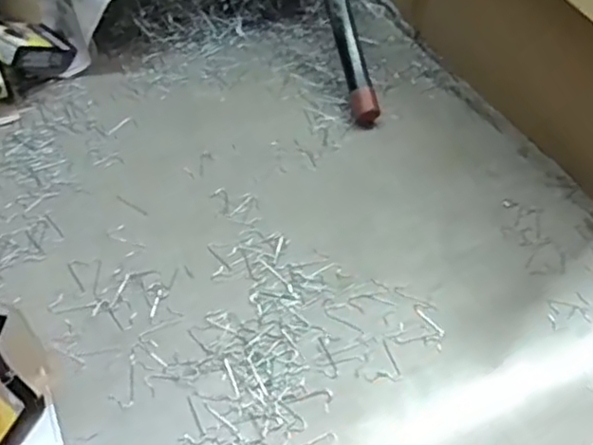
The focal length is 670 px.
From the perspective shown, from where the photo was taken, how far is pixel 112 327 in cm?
48.1

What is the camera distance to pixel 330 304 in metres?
0.52

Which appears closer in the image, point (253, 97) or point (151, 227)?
point (151, 227)

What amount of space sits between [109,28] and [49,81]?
0.10 metres

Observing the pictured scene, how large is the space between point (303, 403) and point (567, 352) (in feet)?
0.70

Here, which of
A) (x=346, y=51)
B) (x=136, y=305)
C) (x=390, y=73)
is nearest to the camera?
(x=136, y=305)

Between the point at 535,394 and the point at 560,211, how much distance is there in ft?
0.67

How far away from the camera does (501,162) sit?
0.68 m

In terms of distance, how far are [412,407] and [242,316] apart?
0.14 m

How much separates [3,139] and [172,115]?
157 mm

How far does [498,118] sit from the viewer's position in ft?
2.40

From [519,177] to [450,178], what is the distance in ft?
0.23

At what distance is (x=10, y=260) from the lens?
20.33 inches

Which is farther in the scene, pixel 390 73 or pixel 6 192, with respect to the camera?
pixel 390 73

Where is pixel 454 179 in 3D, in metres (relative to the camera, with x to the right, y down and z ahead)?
(0.152, -0.041, 0.644)

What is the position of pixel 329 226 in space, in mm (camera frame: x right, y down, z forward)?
(28, 3, 573)

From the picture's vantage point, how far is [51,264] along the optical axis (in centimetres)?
51.8

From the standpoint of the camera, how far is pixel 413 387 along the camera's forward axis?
0.48 metres

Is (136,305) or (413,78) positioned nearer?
(136,305)

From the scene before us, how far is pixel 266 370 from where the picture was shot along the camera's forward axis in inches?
18.56

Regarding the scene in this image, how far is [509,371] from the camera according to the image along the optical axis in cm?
50.5

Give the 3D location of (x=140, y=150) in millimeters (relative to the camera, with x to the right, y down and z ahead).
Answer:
(-145, -67, 621)

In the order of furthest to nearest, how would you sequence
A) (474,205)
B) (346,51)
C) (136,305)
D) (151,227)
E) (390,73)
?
(390,73) > (346,51) > (474,205) > (151,227) > (136,305)
